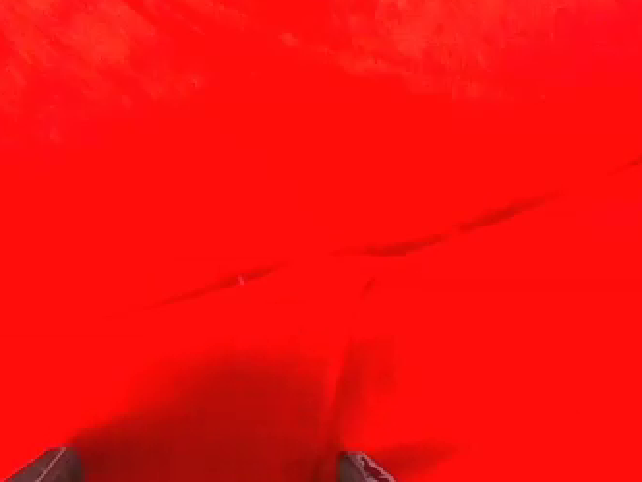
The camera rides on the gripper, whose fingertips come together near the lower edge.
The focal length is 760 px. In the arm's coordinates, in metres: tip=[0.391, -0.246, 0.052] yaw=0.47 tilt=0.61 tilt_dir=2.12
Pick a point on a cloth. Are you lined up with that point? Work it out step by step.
Cloth: pixel (217, 180)
Spot straight below the gripper: (212, 441)
Error right in the image ≈ -0.001 m
Error up in the image ≈ 0.054 m
Image right, in the arm's axes = (cos(yaw), sin(yaw)) = (cos(0.47), sin(0.47)) = (0.892, 0.453)
Image up, in the arm's axes = (-sin(yaw), cos(yaw)) = (-0.453, 0.892)
Move = error right × image right + error up × image up = -0.001 × (0.892, 0.453) + 0.054 × (-0.453, 0.892) = (-0.025, 0.048) m
Goal = tip + move = (0.391, -0.246) + (-0.025, 0.048) = (0.366, -0.198) m
Length of the move = √((-0.025)² + 0.048²) = 0.054 m
Lined up (within 0.02 m)? 0.054 ≥ 0.02, so no
